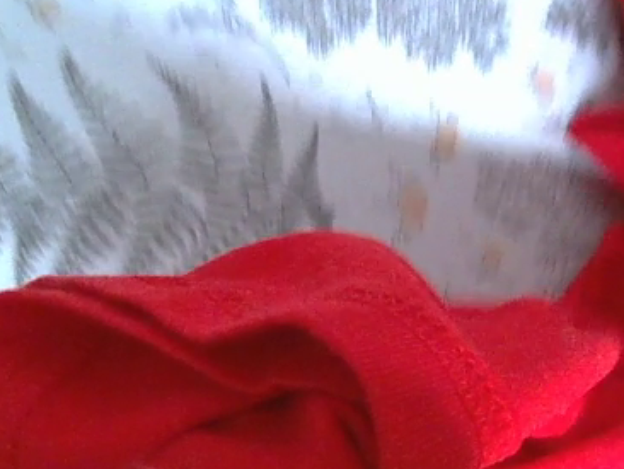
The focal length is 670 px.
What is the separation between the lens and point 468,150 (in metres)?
0.29

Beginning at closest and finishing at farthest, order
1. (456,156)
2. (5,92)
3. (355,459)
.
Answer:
1. (355,459)
2. (5,92)
3. (456,156)

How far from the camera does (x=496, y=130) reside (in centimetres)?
29.4

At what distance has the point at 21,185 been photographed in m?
0.24

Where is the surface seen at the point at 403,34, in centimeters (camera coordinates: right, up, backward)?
(4.0, 8.7, -29.0)

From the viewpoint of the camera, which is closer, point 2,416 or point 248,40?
point 2,416

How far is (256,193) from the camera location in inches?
10.17

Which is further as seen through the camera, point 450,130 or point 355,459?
point 450,130

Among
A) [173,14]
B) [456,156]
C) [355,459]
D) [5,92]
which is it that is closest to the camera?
[355,459]

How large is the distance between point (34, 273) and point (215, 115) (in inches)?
3.42

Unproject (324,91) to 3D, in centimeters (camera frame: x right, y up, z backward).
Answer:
(0.6, 5.9, -27.5)

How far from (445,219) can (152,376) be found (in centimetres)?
20.2

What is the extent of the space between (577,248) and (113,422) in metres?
0.25

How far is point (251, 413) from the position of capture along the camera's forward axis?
0.09 meters

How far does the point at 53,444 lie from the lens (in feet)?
0.31

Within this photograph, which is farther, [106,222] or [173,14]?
[173,14]

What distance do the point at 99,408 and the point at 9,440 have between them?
0.01m

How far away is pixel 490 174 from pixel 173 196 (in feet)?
0.45

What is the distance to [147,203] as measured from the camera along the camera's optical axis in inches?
9.71

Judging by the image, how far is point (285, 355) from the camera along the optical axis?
8.6cm

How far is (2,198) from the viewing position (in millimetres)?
234

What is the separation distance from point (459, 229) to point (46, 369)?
0.21 metres

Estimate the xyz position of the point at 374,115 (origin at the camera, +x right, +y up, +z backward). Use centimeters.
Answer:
(2.6, 5.0, -27.9)
